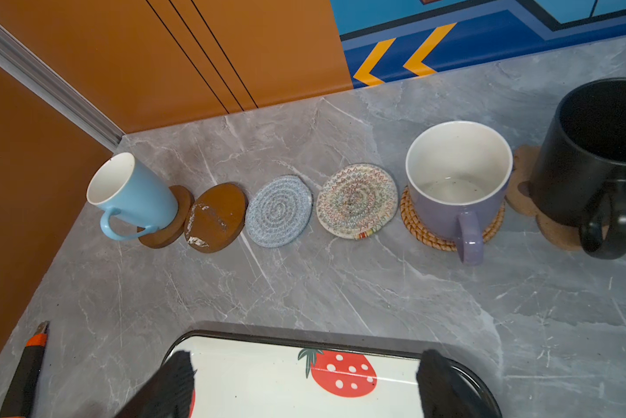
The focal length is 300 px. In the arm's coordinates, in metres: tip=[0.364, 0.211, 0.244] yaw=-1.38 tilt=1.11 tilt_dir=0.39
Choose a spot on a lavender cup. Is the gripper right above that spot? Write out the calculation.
Lavender cup: pixel (458, 165)
Spot straight below the gripper: (399, 396)
Gap right in the image ≈ 0.103 m
Gap up in the image ≈ 0.195 m
Image right, in the arm's axes = (cos(yaw), sin(yaw)) = (cos(-1.38), sin(-1.38)) = (0.190, -0.982)
Image up, in the arm's axes = (-sin(yaw), cos(yaw)) = (0.982, 0.190)
Move = gap right * image right + gap up * image up = 0.103 * (0.190, -0.982) + 0.195 * (0.982, 0.190) = (0.211, -0.064) m
Target = tip + move = (0.364, 0.211) + (0.211, -0.064) = (0.575, 0.147) m
Length of the move = sqrt(0.211^2 + (-0.064)^2) = 0.220 m
Lined up (within 0.02 m)? 0.220 >= 0.02, so no
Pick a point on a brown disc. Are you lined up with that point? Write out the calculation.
Brown disc: pixel (218, 210)
Spot straight below the gripper: (399, 396)
Gap right in the image ≈ -0.231 m
Gap up in the image ≈ 0.233 m
Image right, in the arm's axes = (cos(yaw), sin(yaw)) = (cos(-1.38), sin(-1.38)) = (0.190, -0.982)
Image up, in the arm's axes = (-sin(yaw), cos(yaw)) = (0.982, 0.190)
Move = gap right * image right + gap up * image up = -0.231 * (0.190, -0.982) + 0.233 * (0.982, 0.190) = (0.185, 0.271) m
Target = tip + move = (0.364, 0.211) + (0.185, 0.271) = (0.549, 0.482) m
Length of the move = sqrt(0.185^2 + 0.271^2) = 0.328 m
Lined up (within 0.02 m)? 0.328 >= 0.02, so no
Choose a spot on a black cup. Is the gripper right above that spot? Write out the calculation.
Black cup: pixel (625, 126)
Spot straight below the gripper: (399, 396)
Gap right in the image ≈ 0.229 m
Gap up in the image ≈ 0.175 m
Image right, in the arm's axes = (cos(yaw), sin(yaw)) = (cos(-1.38), sin(-1.38)) = (0.190, -0.982)
Image up, in the arm's axes = (-sin(yaw), cos(yaw)) = (0.982, 0.190)
Move = gap right * image right + gap up * image up = 0.229 * (0.190, -0.982) + 0.175 * (0.982, 0.190) = (0.215, -0.192) m
Target = tip + move = (0.364, 0.211) + (0.215, -0.192) = (0.579, 0.019) m
Length of the move = sqrt(0.215^2 + (-0.192)^2) = 0.288 m
Lined up (within 0.02 m)? 0.288 >= 0.02, so no
